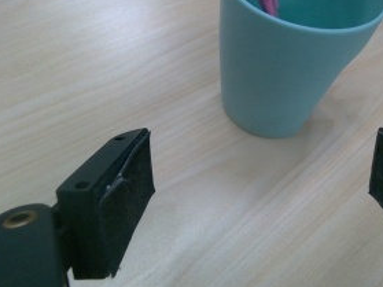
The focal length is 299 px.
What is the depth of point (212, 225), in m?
0.176
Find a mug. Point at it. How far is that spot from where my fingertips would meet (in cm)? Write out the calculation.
Where the fingertips would meet: at (257, 145), depth ≈ 11.4 cm
Mug: at (291, 58), depth ≈ 14.1 cm
Ahead = object depth - fingertip depth = 14.1 - 11.4 = 2.7 cm
Right of the fingertips ≈ 1.9 cm
Down from the fingertips ≈ -4.0 cm
Total distance = √(ahead² + right² + down²) = √(2.7² + 1.9² + (-4.0)²) = 5.2 cm
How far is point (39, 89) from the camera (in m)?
0.216
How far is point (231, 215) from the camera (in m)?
0.181
